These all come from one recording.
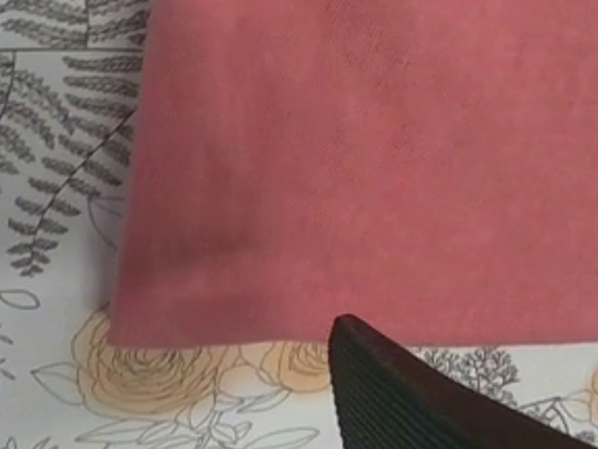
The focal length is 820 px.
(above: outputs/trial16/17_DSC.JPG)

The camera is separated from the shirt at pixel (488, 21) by 6.3 in.
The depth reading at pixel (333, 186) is 6.7 in.
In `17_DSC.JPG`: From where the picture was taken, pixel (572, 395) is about 9.6 in away.
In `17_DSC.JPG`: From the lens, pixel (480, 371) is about 8.9 in away.
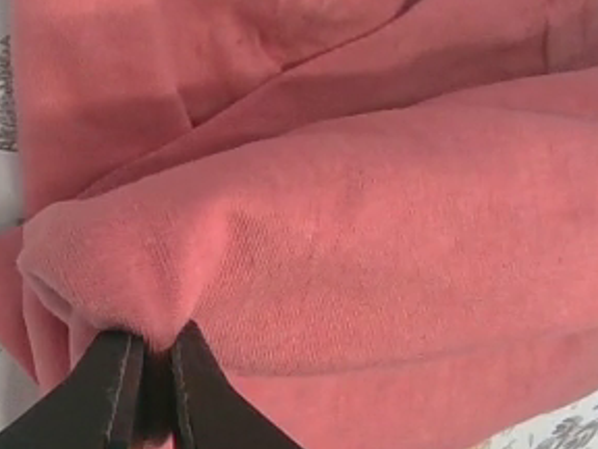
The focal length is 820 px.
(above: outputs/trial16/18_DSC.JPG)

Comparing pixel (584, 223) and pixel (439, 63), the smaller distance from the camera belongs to pixel (584, 223).
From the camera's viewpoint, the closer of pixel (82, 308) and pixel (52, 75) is pixel (82, 308).
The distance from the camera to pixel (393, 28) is 8.7 in.
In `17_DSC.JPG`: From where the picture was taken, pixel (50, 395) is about 7.2 in away.
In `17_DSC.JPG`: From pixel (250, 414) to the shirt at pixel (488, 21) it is 4.3 in.
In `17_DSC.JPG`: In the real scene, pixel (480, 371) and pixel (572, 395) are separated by 1.4 in, point to point.
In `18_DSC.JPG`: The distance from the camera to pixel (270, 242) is 6.1 in.
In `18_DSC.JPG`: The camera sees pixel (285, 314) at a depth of 6.4 in.
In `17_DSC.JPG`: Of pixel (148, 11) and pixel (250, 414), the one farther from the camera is pixel (250, 414).
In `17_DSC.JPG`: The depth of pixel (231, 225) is 6.5 in.
